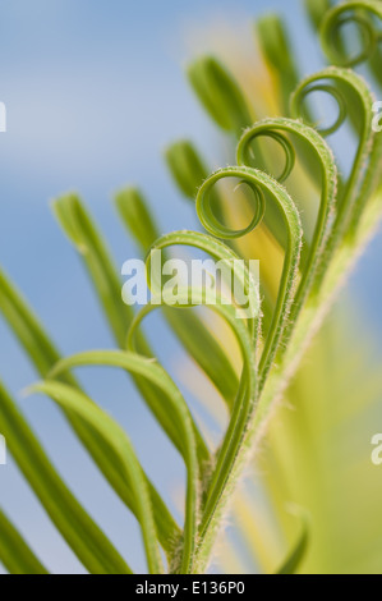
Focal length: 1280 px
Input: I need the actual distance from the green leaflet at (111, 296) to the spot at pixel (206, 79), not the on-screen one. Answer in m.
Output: Around 0.056 metres.
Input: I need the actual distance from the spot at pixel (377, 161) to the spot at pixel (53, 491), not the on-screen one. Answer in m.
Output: Around 0.079 metres.
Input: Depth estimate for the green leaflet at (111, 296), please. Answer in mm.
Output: I'd estimate 232 millimetres.
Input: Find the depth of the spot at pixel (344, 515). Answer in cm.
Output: 26.1 centimetres from the camera.
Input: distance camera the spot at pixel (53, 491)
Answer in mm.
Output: It's about 209 millimetres away.
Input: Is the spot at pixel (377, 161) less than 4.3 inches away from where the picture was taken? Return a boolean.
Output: false
